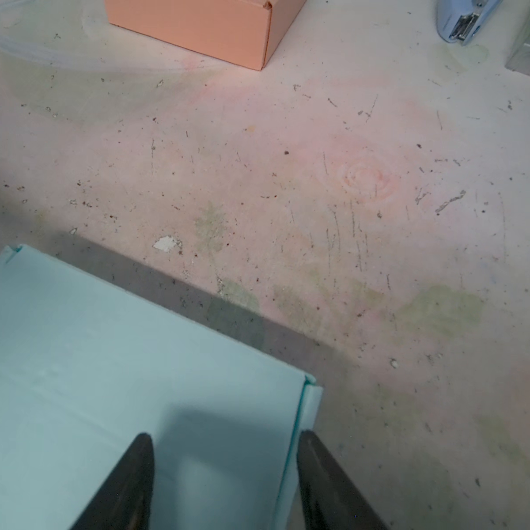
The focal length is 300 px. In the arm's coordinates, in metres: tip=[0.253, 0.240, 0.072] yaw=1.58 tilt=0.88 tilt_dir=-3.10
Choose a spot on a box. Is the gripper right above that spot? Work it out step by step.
Box: at (232, 30)
Where the gripper would land: (218, 446)
Offset right in the picture ≈ 0.011 m
Offset up in the picture ≈ 0.262 m
Picture right, in the arm's axes = (cos(yaw), sin(yaw)) = (cos(1.58), sin(1.58)) = (-0.009, 1.000)
Picture up, in the arm's axes = (-sin(yaw), cos(yaw)) = (-1.000, -0.009)
Move = offset right * picture right + offset up * picture up = 0.011 * (-0.009, 1.000) + 0.262 * (-1.000, -0.009) = (-0.262, 0.009) m
Goal = tip + move = (0.253, 0.240) + (-0.262, 0.009) = (-0.009, 0.249) m
Length of the move = sqrt((-0.262)^2 + 0.009^2) = 0.262 m
Lined up (within 0.02 m)? 0.262 >= 0.02, so no
